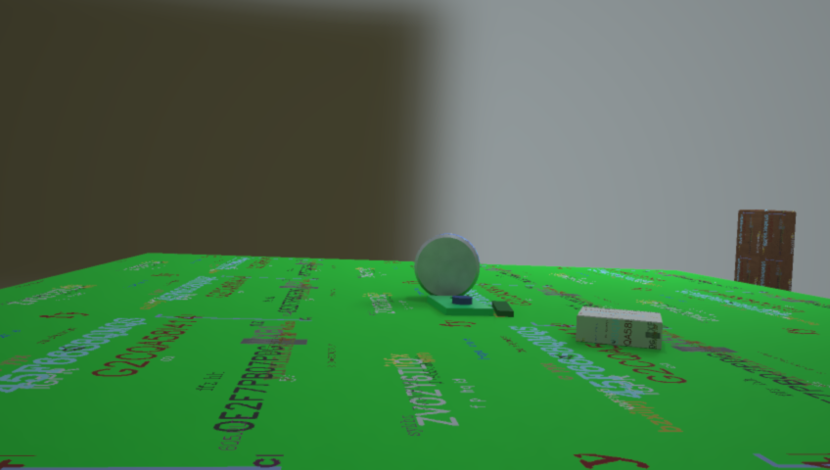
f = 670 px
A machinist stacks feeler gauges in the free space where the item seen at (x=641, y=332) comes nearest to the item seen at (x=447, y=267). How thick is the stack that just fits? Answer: 206 mm
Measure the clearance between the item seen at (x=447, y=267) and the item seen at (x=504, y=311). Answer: 44 mm
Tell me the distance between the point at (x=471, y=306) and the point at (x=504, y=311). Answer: 37 mm
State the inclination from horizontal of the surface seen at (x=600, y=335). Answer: 90°
